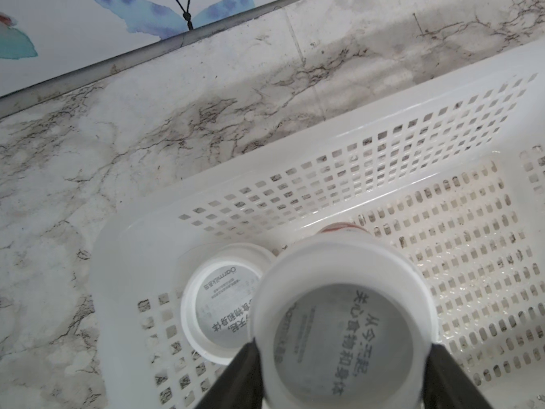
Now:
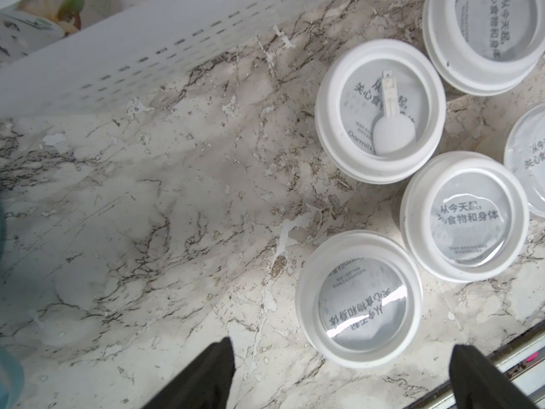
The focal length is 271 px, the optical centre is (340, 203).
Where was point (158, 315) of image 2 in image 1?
out of view
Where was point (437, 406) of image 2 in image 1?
out of view
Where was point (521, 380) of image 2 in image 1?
out of view
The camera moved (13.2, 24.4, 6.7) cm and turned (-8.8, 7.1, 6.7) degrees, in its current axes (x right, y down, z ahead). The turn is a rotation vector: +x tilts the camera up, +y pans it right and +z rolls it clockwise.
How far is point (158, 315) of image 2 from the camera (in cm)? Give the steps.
In image 1: out of view, so can't triangulate
Estimated depth ≈ 20.6 cm
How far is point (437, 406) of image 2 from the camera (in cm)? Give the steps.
In image 1: out of view, so can't triangulate
Estimated depth ≈ 23.2 cm
